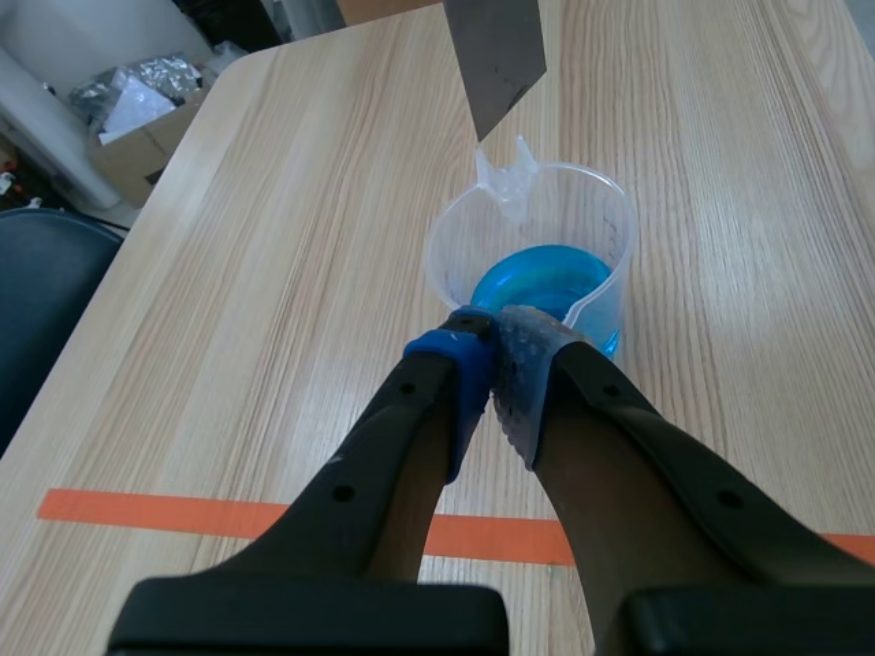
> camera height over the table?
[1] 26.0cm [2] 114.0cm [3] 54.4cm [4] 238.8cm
[1]
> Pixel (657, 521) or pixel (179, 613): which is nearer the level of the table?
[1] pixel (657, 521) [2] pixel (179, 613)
[1]
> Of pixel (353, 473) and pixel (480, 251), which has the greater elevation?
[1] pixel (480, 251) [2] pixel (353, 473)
[2]
